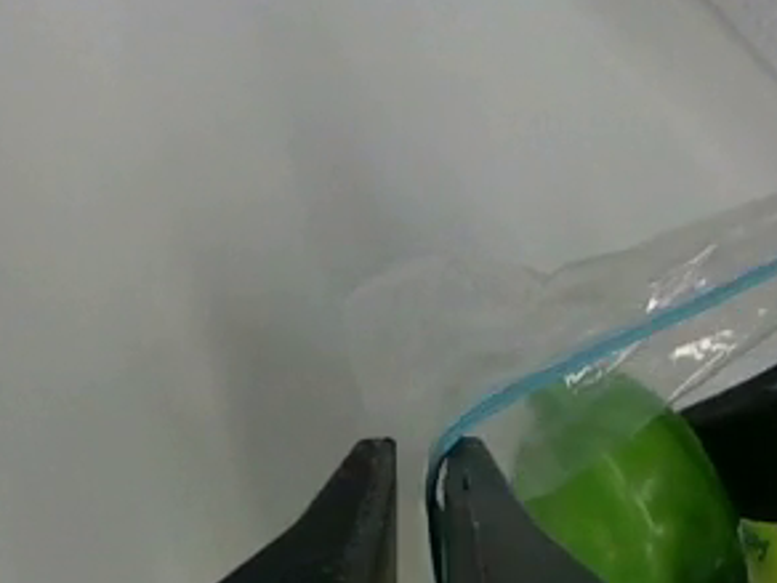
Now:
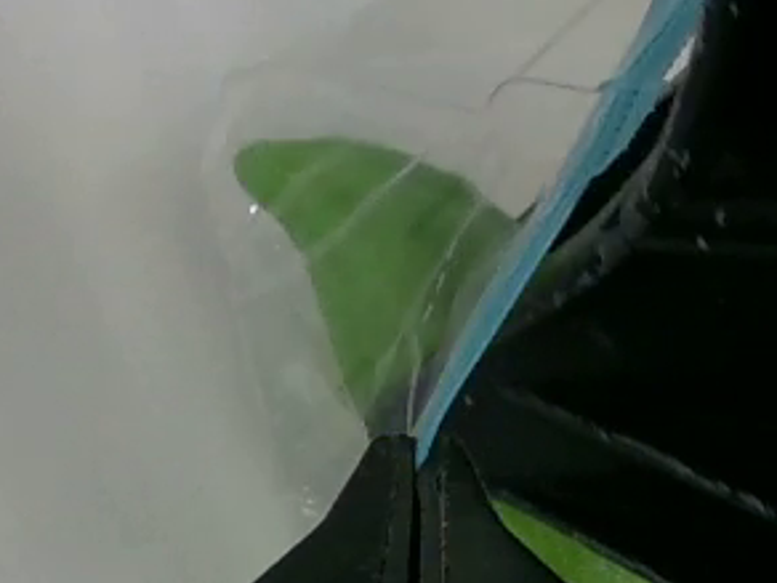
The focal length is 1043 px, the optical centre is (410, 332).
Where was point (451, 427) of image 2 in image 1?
moved
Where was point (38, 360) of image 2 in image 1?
[185, 335]
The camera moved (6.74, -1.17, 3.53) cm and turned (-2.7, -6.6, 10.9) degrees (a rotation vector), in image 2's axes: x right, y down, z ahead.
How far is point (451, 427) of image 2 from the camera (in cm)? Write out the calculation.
In image 1: it moved, so can't triangulate
Estimated depth ≈ 17.1 cm
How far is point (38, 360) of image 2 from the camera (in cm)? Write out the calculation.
In image 1: (185, 335)
Lens distortion: small
Corrected for the turn = (185, 335) rotated by (2.7, 6.6, -10.9) degrees = (307, 317)
Parallax in x = 307 - 38 = 269 px
Pixels from centre = 307 - 410 = -103 px
Depth = (focal length · move right - pixels from centre · move ahead) / parallax = (1043 · 6.74 - (-103) · 3.53) / 269 = (7029.82 - (-363.59)) / 269 = 7393.41 / 269 = 27.5 cm
